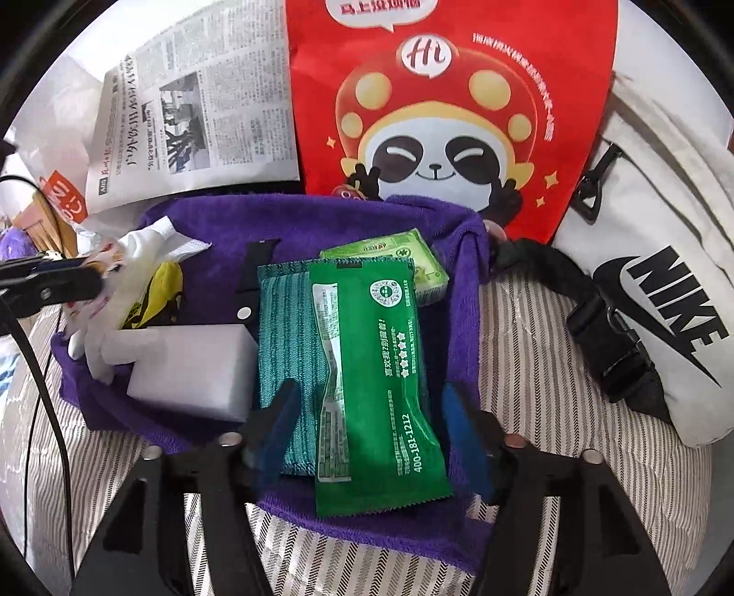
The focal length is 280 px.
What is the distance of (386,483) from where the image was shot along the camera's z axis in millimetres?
97

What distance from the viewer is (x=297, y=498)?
0.095 meters

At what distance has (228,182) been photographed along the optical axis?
0.228 metres

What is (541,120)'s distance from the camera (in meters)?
0.132

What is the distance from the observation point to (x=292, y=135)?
19.3 cm

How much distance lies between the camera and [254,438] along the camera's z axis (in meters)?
0.074

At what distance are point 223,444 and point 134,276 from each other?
178 millimetres

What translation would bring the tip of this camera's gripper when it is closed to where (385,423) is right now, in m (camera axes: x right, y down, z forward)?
(0.004, 0.010, -0.019)

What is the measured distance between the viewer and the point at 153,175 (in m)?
0.209

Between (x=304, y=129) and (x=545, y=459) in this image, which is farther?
(x=304, y=129)

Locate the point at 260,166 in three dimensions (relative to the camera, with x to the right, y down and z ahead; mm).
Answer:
(-101, -131, 215)

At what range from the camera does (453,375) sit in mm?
137

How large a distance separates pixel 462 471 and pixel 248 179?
276mm

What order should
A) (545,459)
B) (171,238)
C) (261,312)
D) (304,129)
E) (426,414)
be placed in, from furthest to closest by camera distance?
(171,238) → (304,129) → (261,312) → (426,414) → (545,459)

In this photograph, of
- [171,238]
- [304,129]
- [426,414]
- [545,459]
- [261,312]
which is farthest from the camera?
[171,238]

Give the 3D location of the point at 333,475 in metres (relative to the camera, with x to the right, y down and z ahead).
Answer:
(-0.016, 0.066, 0.100)

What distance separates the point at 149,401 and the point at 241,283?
11.6 cm

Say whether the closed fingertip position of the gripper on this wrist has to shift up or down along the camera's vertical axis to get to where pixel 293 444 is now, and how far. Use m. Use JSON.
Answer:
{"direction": "down", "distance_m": 0.027}

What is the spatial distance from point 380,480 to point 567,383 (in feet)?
0.483

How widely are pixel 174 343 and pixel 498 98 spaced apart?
255 millimetres

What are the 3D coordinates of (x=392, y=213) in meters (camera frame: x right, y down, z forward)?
(0.015, -0.075, 0.206)

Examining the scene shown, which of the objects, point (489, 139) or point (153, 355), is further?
point (489, 139)

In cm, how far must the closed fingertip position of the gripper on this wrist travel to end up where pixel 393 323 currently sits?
3.3

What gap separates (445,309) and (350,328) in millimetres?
74

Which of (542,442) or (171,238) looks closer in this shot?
(542,442)

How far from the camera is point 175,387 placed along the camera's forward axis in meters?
0.123

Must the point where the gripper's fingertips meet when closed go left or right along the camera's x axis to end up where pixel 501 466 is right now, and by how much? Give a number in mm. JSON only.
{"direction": "right", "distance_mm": 36}
